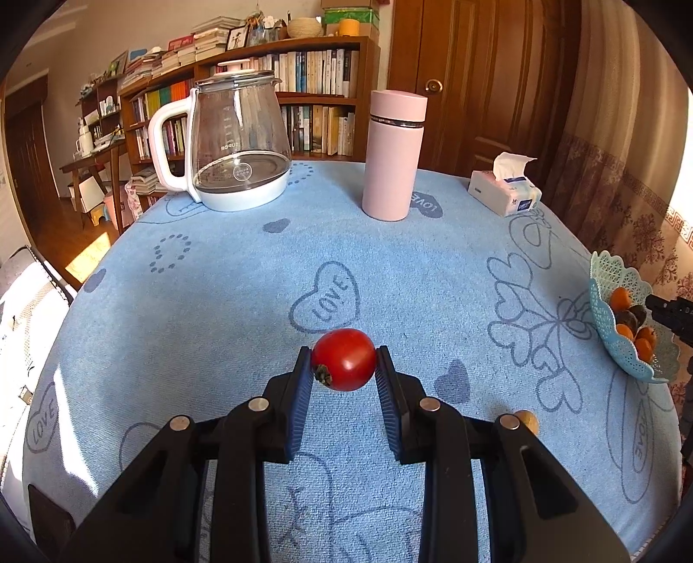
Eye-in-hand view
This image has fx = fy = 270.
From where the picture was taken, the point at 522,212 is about 16in away.
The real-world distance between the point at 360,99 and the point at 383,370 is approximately 41in.
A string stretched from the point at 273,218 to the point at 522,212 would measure 17in.
